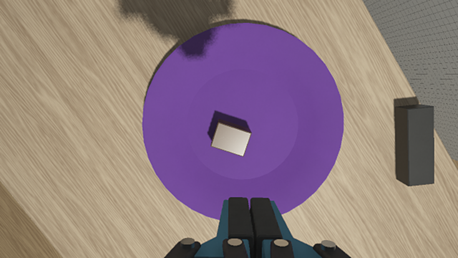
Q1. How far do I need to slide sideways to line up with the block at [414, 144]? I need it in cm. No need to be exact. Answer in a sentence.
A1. The lateral shift required before the jaws line up with the block at [414, 144] is 23 cm to the right.

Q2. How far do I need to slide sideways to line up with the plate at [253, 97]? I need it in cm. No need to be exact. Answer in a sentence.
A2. The lateral shift required before the jaws line up with the plate at [253, 97] is 2 cm to the right.

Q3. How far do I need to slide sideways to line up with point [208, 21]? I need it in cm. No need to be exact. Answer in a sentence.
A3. The lateral shift required before the jaws line up with point [208, 21] is 4 cm to the left.

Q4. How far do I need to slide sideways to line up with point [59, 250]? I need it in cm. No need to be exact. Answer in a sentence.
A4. The lateral shift required before the jaws line up with point [59, 250] is 25 cm to the left.

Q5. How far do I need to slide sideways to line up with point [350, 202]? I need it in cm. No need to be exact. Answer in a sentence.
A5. The lateral shift required before the jaws line up with point [350, 202] is 16 cm to the right.

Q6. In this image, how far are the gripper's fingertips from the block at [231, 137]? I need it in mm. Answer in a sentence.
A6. From the end effector fingertips to the block at [231, 137] it is 256 mm.

